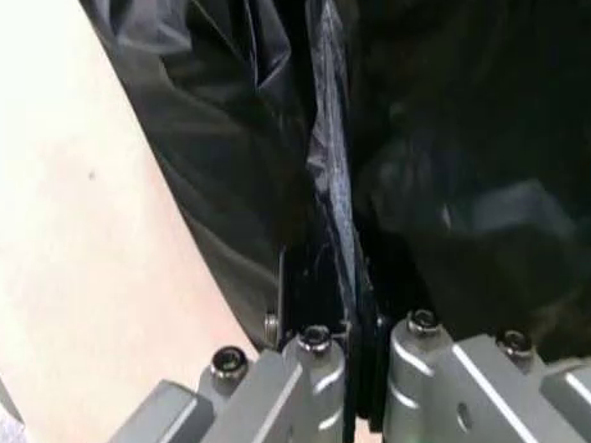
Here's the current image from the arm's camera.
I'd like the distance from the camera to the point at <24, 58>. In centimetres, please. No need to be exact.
about 33 centimetres
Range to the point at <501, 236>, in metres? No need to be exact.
about 0.21 metres
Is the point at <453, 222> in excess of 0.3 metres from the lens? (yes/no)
no
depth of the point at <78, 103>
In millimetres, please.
about 330 millimetres
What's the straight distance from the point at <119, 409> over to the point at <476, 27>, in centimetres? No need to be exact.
about 44 centimetres
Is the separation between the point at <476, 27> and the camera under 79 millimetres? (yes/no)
no
